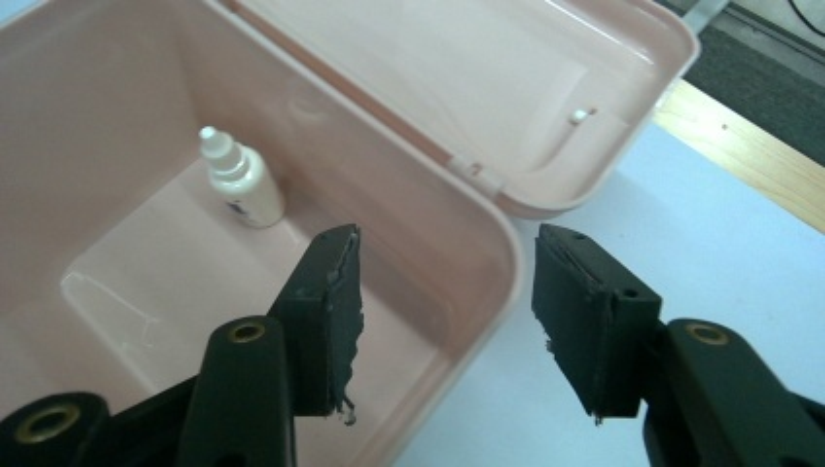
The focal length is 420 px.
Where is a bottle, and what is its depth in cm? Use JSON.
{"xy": [242, 179], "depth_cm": 22.1}
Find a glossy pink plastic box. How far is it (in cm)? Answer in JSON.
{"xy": [133, 265], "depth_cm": 25.6}
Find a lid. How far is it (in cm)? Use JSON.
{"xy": [516, 84], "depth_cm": 21.0}
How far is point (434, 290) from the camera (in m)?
0.249
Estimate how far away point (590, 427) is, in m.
0.234
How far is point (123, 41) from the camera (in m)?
0.199
